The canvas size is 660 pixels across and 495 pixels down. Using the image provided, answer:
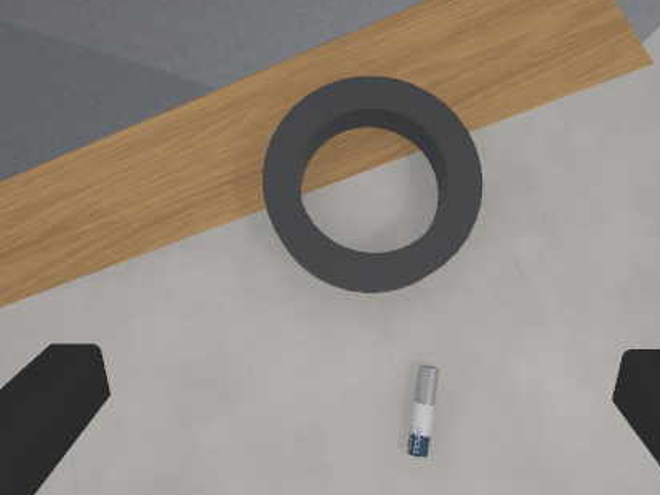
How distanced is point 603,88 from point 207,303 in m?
0.257

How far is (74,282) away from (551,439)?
0.263 meters

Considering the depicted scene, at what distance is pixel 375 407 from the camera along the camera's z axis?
25.6 cm

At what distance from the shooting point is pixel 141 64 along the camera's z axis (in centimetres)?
128.5

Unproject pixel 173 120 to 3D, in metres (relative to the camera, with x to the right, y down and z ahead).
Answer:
(-0.086, -0.070, 0.284)

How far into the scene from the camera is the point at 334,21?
130.5 centimetres

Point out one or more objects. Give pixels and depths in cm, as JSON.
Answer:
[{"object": "battery", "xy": [423, 410], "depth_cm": 24.5}]

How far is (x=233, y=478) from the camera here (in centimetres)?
25.0

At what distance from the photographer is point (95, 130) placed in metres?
1.254

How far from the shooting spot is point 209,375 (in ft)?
0.850

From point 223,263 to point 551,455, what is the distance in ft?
0.656

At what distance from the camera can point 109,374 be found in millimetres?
260

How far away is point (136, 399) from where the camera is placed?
0.844 feet

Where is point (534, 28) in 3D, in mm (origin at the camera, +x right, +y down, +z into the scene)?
(121, -130, 294)

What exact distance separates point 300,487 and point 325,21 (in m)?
1.268
